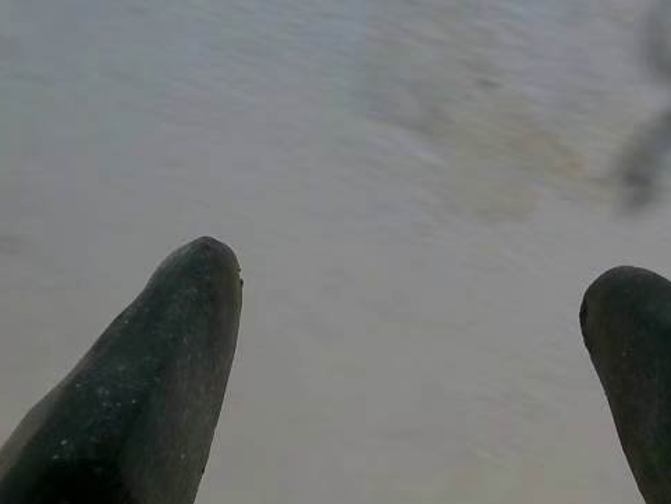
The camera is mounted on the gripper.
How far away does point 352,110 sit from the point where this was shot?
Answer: From the viewpoint of this photo, point 352,110 is 217 millimetres away.
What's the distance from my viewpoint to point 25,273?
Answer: Along the camera's viewing axis, point 25,273 is 313 millimetres out.
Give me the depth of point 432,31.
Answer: Seen from the camera, point 432,31 lies at a depth of 195 millimetres.
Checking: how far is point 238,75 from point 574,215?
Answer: A string stretched from point 238,75 to point 574,215 would measure 142 millimetres.
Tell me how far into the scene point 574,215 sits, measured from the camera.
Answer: The camera is separated from point 574,215 by 217 millimetres.
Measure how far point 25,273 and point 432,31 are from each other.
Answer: Measured in 3D, the distance from point 25,273 to point 432,31 is 250 millimetres.
